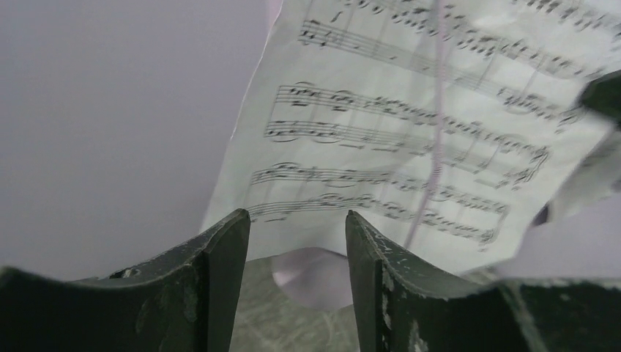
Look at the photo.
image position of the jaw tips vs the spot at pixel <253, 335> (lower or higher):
higher
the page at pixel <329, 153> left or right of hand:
right
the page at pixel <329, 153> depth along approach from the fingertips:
0.040 m
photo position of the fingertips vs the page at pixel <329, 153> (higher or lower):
lower
